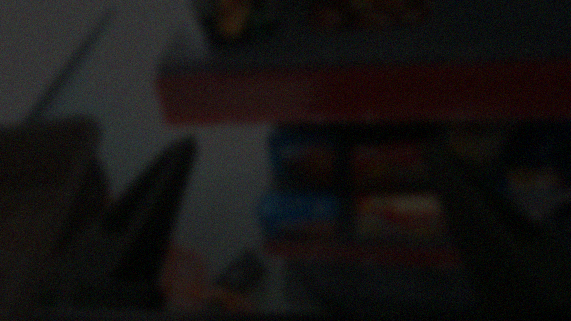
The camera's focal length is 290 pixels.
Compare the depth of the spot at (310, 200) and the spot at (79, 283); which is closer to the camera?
the spot at (79, 283)

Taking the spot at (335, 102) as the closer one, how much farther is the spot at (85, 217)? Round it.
about 7 cm

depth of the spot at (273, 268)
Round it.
about 103 cm

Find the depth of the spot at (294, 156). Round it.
about 60 cm

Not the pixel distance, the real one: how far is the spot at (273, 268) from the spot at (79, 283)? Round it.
about 103 cm

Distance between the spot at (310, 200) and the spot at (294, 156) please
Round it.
about 11 cm

